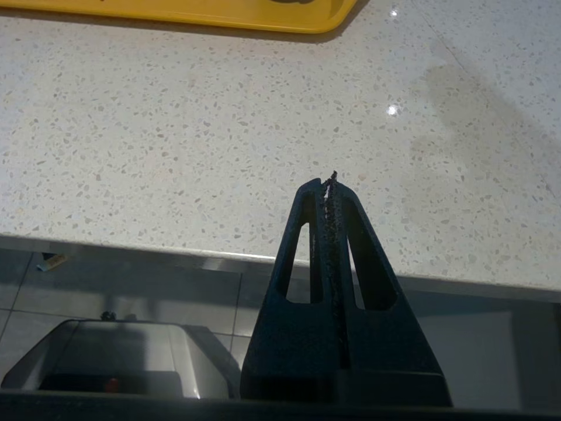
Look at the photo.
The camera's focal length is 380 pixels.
How much is the distance from the spot at (193, 215) to the spot at (477, 134)? (Unit: mm) Number only.
198
Distance from the spot at (163, 108) to the spot at (227, 319)? (Unit: mm) Number only.
840
Please estimate how far the spot at (278, 24) lies from the spot at (151, 244). (Unit: mm) Number only.
181
